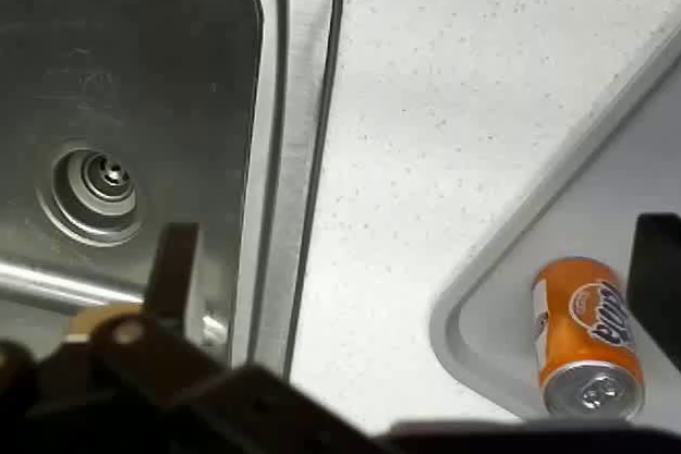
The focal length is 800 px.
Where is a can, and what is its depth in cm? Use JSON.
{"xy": [587, 353], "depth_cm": 46.0}
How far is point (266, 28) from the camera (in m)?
0.490
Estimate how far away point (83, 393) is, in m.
0.112
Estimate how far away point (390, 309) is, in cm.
58.0
